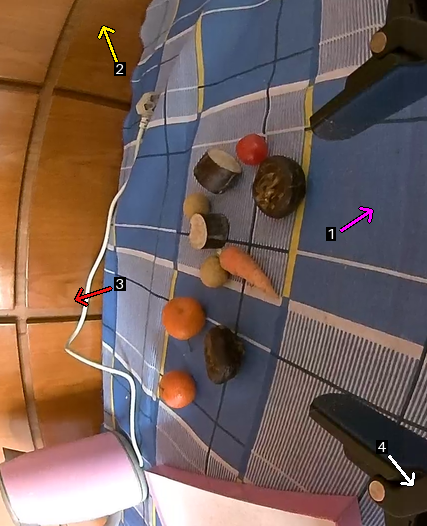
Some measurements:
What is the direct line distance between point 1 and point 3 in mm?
Around 489 millimeters.
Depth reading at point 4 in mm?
Around 45 millimeters.
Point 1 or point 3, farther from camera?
Point 3.
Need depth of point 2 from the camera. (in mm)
Around 425 millimeters.
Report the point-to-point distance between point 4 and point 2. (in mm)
Around 671 millimeters.
